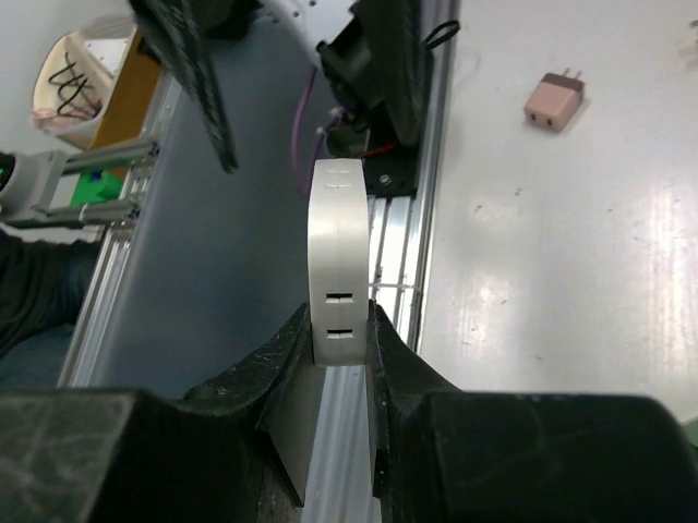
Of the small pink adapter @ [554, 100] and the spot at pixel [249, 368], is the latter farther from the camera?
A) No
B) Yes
A) No
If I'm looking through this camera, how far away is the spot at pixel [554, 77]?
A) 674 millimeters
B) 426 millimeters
B) 426 millimeters
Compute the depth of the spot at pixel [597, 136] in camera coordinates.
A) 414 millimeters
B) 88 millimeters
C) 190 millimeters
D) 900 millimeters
A) 414 millimeters
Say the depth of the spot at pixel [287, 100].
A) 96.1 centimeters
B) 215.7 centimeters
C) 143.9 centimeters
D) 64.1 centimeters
D) 64.1 centimeters
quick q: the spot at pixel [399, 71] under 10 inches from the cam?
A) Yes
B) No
A) Yes
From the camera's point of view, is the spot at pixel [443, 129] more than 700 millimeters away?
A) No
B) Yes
A) No
